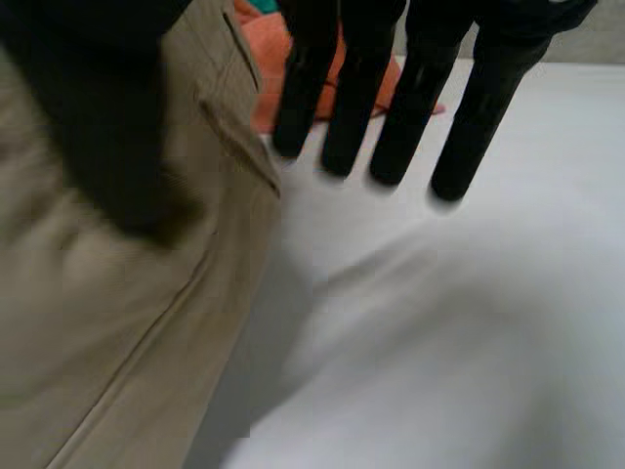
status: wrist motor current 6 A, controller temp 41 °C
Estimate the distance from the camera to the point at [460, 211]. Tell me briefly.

That's 10.2 inches.

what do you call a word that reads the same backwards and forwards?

A palindrome

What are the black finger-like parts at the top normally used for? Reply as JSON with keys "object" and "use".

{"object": "black fingers", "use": "grasping and holding objects"}

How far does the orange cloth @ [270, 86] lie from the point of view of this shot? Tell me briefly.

The depth is 17.3 inches.

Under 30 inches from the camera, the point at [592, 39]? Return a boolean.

True

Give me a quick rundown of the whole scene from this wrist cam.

Black fingers reach in from the top over a plain white surface, with a beige cloth-like item filling the left side. Behind them is some orange fabric, with a bit of green at the top edge. The fingers don't appear to be holding anything, and there are soft shadows on the white surface.

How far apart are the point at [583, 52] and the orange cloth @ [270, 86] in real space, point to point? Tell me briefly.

Close to 18.1 inches.

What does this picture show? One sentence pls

A close-up of black gripper fingers over a white surface, next to beige fabric and with orange fabric behind.

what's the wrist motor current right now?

6 A

